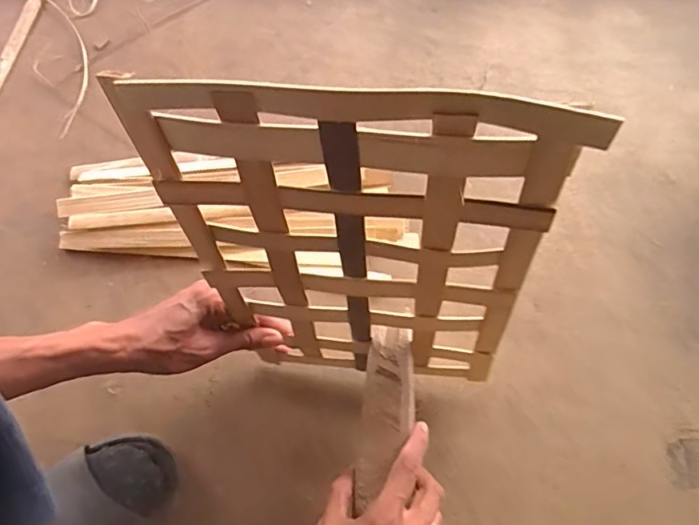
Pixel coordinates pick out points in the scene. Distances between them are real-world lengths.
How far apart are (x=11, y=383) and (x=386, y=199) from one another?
1.014ft

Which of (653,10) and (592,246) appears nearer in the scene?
(592,246)

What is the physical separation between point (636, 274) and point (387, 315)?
32.3 centimetres

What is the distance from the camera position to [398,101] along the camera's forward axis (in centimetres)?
22.8

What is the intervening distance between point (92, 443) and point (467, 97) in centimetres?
48.3

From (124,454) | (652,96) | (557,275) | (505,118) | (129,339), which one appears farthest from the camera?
(652,96)

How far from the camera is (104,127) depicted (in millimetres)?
632

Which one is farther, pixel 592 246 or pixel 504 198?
pixel 592 246

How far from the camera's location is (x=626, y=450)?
0.510 meters

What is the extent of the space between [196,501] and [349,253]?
0.330 meters

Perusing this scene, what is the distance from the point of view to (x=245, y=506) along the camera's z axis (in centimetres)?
50.8

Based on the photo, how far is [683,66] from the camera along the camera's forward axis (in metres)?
0.649

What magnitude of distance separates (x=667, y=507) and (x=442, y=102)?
0.478m

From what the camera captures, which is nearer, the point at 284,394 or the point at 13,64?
the point at 284,394

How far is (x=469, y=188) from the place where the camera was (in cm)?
27.0

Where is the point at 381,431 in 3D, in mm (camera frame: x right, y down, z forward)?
(27, 144, 440)

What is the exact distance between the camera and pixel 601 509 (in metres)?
0.488

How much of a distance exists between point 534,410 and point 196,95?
43.6 centimetres

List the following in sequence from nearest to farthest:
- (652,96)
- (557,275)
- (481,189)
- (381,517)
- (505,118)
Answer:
(505,118), (481,189), (381,517), (557,275), (652,96)

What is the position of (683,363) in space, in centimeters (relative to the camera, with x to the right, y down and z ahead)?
(34.6, 10.5, 53.5)

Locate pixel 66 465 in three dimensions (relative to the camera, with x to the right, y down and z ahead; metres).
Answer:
(-0.268, 0.192, 0.491)

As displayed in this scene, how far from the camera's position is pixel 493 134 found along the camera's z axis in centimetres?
23.9

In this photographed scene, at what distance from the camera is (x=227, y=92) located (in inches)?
9.43
